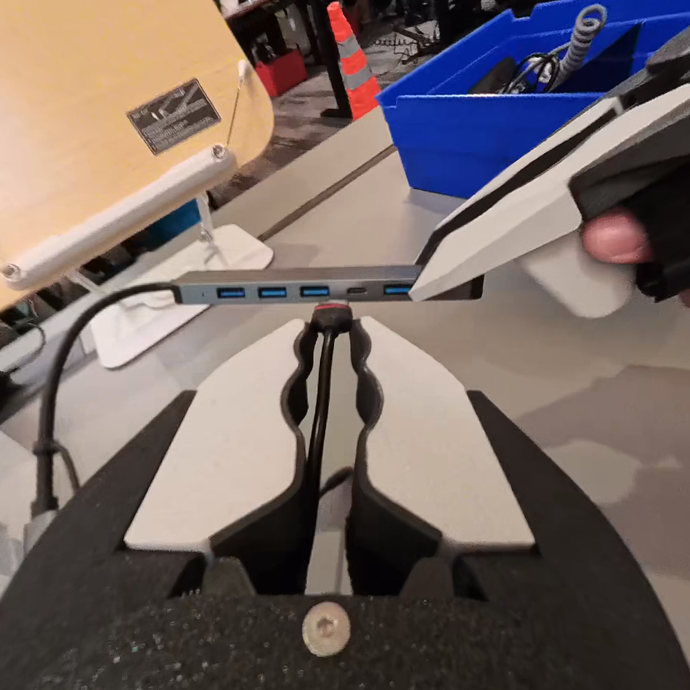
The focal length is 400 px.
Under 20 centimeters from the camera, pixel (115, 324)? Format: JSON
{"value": false}
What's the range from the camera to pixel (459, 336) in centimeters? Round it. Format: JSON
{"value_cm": 29}
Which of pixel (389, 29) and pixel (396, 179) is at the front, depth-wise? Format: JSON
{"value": "pixel (396, 179)"}
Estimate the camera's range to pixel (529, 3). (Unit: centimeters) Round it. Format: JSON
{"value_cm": 307}
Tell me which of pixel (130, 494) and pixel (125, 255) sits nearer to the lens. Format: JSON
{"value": "pixel (130, 494)"}
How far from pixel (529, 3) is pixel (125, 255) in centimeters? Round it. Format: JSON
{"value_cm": 343}
